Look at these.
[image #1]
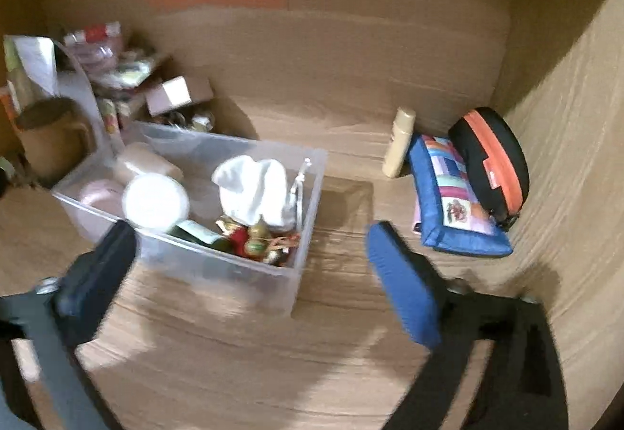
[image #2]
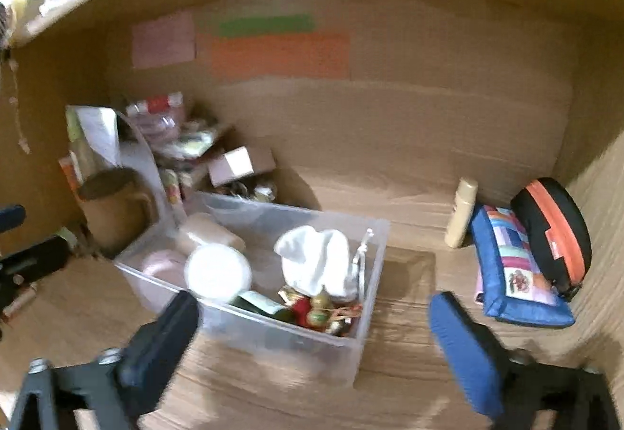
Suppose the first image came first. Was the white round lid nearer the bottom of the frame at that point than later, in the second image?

no

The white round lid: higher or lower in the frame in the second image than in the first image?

lower

